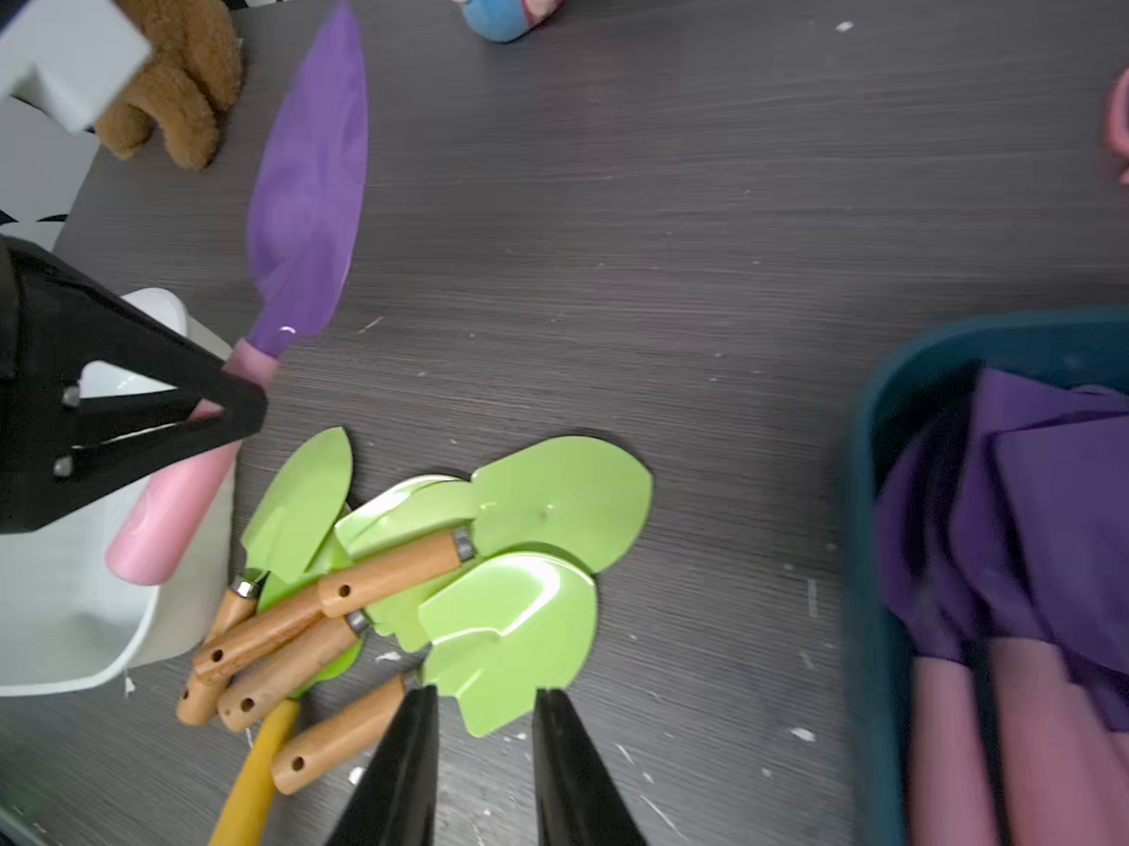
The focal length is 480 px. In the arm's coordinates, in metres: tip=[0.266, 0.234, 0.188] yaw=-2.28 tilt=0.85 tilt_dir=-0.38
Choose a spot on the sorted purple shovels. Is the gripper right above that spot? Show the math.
Sorted purple shovels: at (1063, 524)
Spot straight below the gripper: (611, 653)
Gap right in the image ~ 0.174 m
Gap up in the image ~ 0.049 m
Image right, in the arm's axes = (cos(yaw), sin(yaw)) = (cos(-2.28), sin(-2.28)) = (-0.651, -0.759)
Image up, in the arm's axes = (-sin(yaw), cos(yaw)) = (0.759, -0.651)
Move = gap right * image right + gap up * image up = 0.174 * (-0.651, -0.759) + 0.049 * (0.759, -0.651) = (-0.076, -0.164) m
New position = tip + move = (0.266, 0.234) + (-0.076, -0.164) = (0.190, 0.070) m
Distance to move = sqrt((-0.076)**2 + (-0.164)**2) = 0.181 m
Lined up (within 0.02 m)? 0.181 >= 0.02, so no
